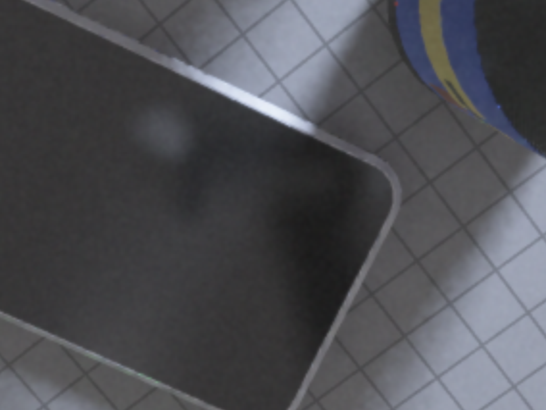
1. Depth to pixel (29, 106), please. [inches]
Roughly 9.3 inches.
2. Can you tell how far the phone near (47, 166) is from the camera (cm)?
The camera is 23.8 centimeters from the phone near (47, 166).
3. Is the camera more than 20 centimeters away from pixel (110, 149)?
yes
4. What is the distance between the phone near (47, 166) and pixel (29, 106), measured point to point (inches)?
Close to 0.5 inches.
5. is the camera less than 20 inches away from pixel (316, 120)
yes
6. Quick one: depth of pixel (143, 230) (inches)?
Pixel (143, 230) sits about 9.5 inches away.
